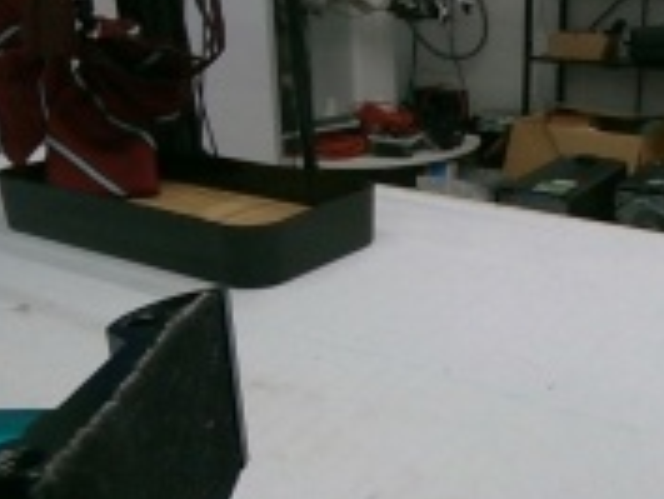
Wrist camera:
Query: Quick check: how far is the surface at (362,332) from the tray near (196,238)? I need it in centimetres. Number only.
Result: 10.1
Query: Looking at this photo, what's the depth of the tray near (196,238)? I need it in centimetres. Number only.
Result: 38.8
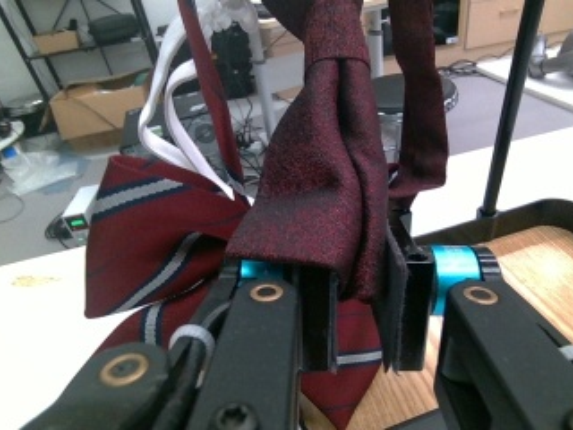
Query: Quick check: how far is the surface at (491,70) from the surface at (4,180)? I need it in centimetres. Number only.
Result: 278.4
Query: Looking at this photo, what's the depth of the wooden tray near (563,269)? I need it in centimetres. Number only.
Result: 21.0
